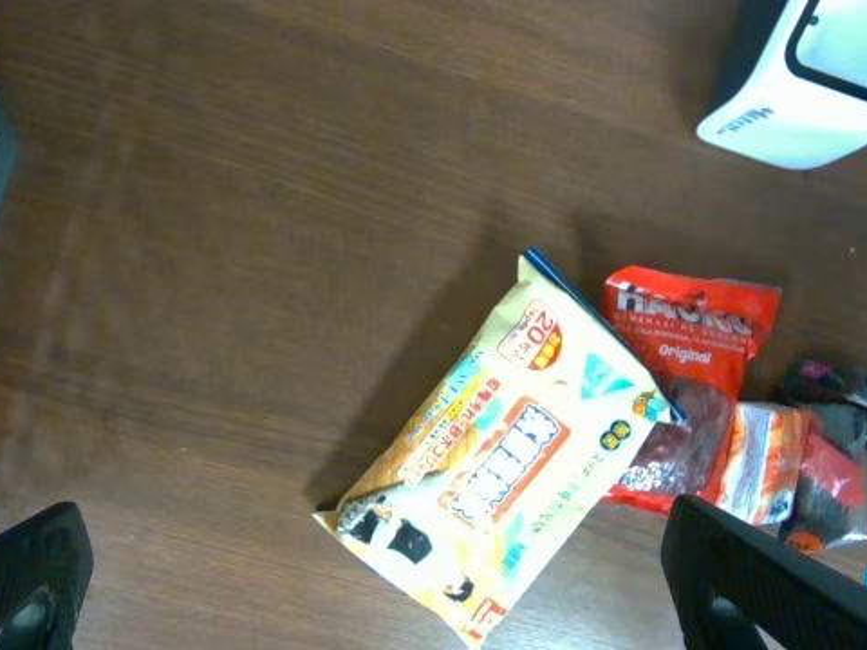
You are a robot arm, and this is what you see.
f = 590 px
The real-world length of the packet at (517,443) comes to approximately 199 mm.
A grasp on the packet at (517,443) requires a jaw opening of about 117 mm.
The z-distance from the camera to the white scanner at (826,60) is 325 mm.
